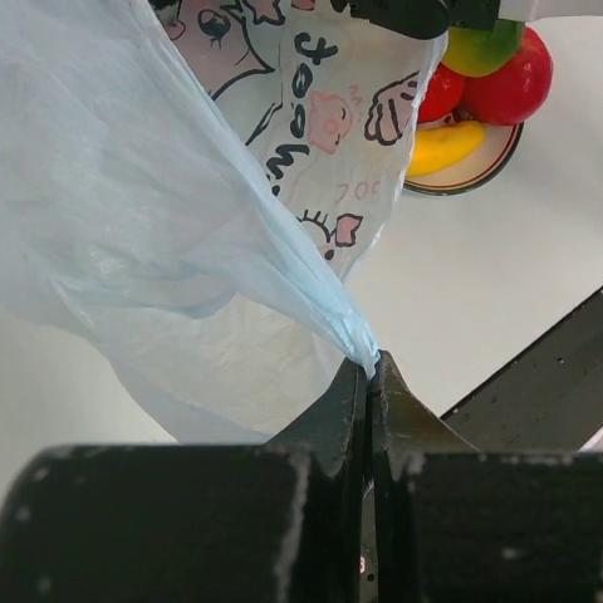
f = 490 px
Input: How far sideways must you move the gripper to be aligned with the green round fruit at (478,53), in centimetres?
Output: 7.6 cm to the right
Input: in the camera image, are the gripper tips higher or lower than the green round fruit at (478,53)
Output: Lower
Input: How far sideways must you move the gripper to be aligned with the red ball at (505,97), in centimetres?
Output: 11.0 cm to the right
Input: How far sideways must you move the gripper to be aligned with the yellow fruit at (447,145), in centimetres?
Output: 6.3 cm to the right
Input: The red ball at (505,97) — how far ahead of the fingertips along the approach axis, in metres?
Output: 0.300 m
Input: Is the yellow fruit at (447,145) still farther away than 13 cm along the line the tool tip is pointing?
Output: Yes
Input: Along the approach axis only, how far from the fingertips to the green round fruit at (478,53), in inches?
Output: 10.7 in
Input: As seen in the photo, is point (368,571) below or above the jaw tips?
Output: Below
